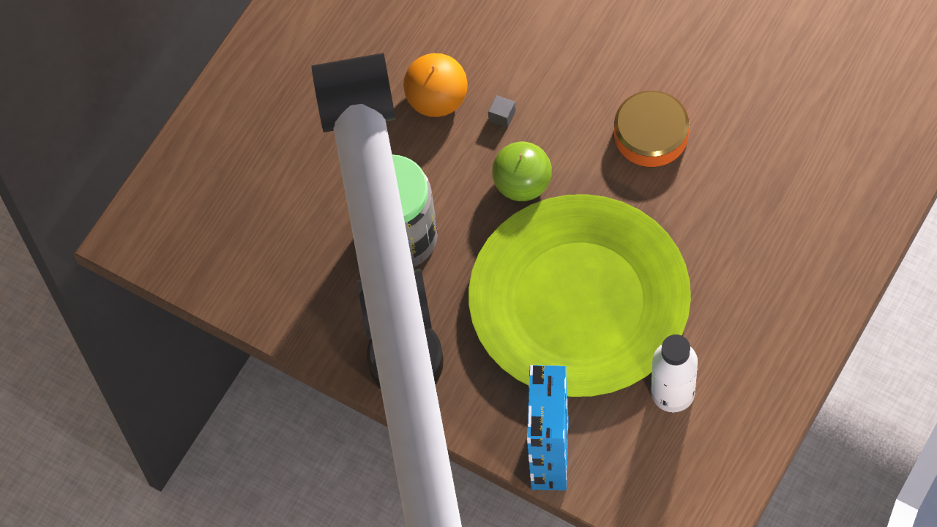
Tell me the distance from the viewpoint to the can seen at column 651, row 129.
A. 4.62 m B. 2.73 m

B

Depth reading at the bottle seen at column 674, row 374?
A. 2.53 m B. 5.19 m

A

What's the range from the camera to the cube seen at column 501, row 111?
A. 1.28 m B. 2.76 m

B

